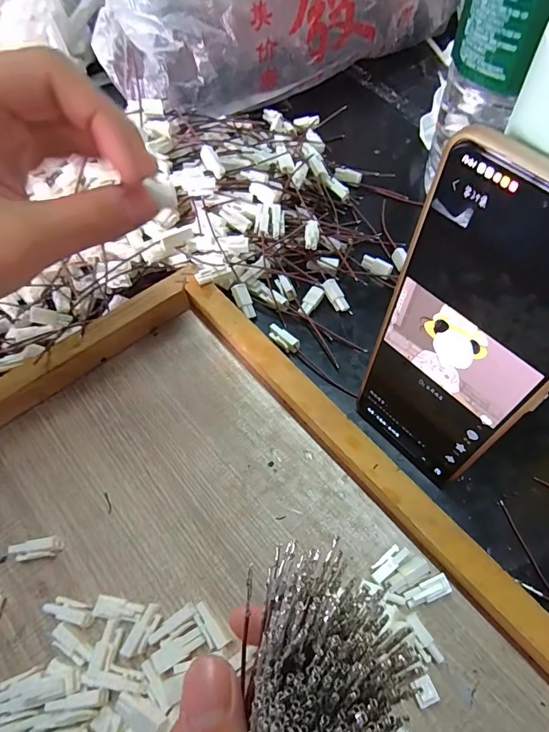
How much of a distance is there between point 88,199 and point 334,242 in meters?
0.20

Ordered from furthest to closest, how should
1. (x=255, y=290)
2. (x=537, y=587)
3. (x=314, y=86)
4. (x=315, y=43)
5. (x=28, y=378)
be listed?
(x=314, y=86), (x=315, y=43), (x=255, y=290), (x=28, y=378), (x=537, y=587)

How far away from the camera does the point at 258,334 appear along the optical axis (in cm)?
27.6

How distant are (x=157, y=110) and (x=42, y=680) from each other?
399 mm

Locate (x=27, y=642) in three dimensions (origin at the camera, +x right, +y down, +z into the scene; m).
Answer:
(-0.131, 0.150, 0.205)

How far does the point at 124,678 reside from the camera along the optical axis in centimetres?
17.8

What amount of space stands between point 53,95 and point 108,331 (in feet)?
0.47

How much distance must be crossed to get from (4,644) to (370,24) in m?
0.60

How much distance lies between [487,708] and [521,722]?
1.7cm

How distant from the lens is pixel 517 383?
0.15 metres

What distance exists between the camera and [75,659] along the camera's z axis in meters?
0.19

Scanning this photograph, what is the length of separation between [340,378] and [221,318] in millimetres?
94

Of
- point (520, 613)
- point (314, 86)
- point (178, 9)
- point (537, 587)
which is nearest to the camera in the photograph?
point (520, 613)

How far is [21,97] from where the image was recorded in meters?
0.18

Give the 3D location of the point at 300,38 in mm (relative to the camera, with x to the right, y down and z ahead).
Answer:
(31, -305, 427)

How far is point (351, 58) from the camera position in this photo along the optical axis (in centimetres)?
46.8

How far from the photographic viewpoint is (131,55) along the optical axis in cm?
45.2

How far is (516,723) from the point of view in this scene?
152 millimetres

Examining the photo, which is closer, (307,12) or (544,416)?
(544,416)

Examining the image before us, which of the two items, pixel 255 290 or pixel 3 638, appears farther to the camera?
pixel 255 290

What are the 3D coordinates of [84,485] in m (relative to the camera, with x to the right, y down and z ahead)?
(-0.116, 0.079, 0.251)

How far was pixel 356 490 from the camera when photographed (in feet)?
0.74
